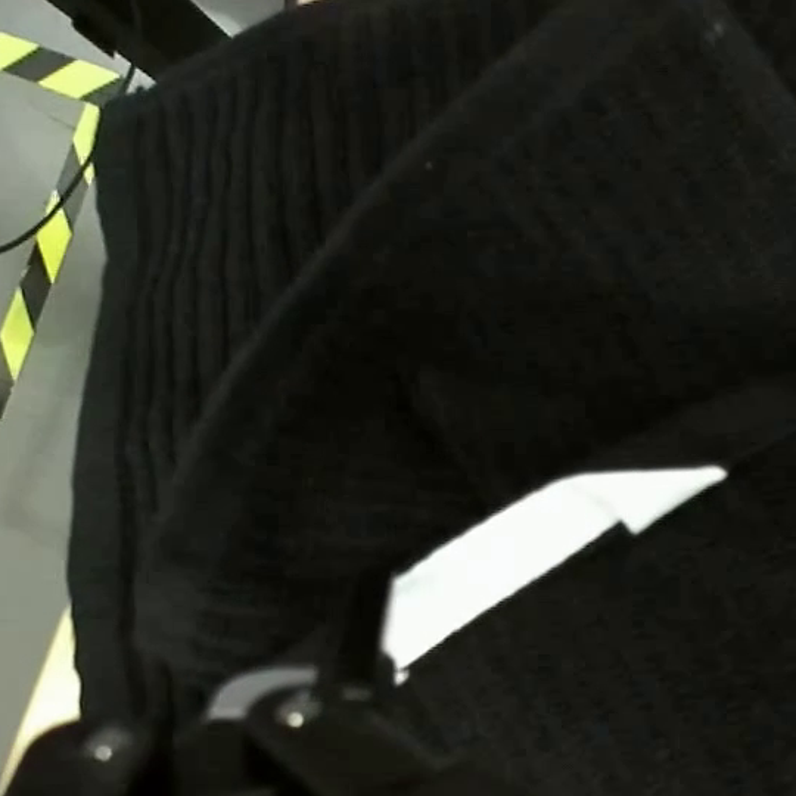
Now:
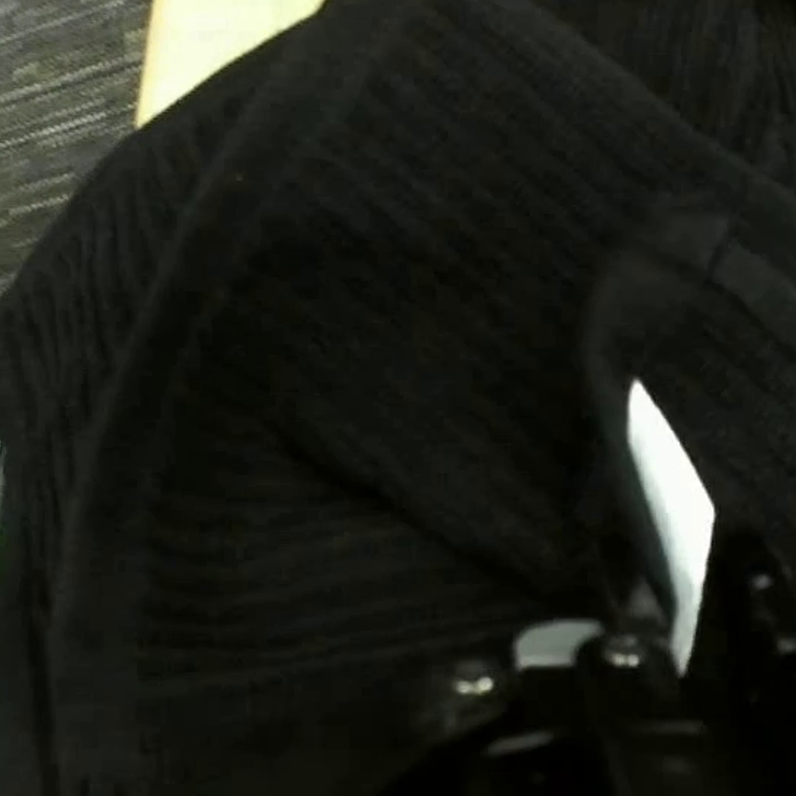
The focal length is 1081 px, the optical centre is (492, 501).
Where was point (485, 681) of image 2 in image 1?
on the gripper
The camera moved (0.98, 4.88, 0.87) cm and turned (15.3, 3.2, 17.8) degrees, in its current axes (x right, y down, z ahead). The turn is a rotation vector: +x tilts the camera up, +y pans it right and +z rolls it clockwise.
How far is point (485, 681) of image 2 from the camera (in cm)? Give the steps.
Same point in image 1: it moves with the camera, so can't triangulate
Depth by eye ≈ 12.2 cm
